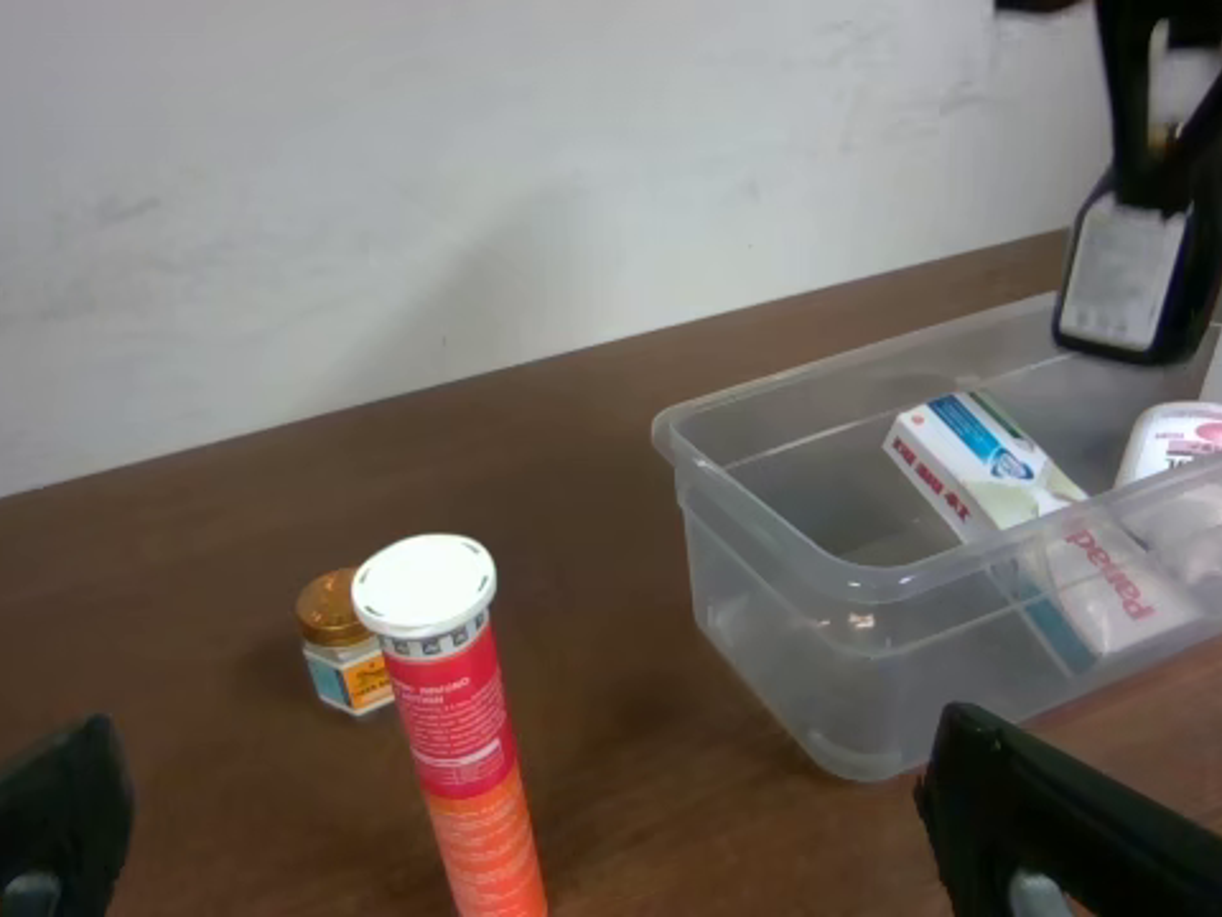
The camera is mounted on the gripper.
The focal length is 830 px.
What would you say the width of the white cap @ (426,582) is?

3.3 cm

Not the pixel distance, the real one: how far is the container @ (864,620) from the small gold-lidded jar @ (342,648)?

19.7 cm

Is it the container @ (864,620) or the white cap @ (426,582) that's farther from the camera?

the container

